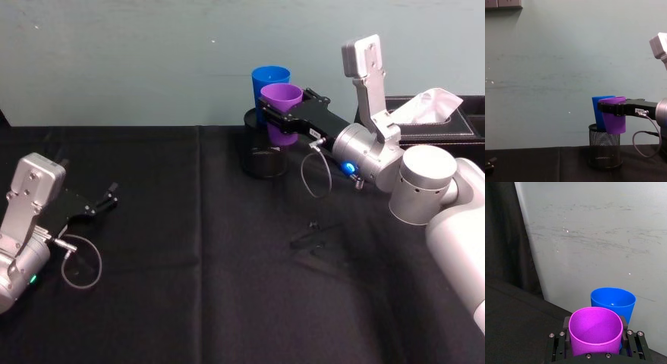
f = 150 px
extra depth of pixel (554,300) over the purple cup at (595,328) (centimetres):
85
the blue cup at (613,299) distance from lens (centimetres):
25
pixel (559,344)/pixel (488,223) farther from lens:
pixel (488,223)
